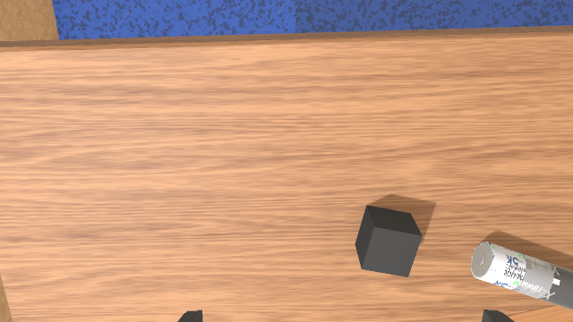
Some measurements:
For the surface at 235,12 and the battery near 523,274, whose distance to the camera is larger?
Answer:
surface at 235,12
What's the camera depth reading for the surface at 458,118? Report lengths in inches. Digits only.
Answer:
10.1
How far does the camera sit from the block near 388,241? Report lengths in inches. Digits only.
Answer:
10.0
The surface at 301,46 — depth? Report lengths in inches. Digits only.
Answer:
9.6
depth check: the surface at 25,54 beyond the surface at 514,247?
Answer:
No
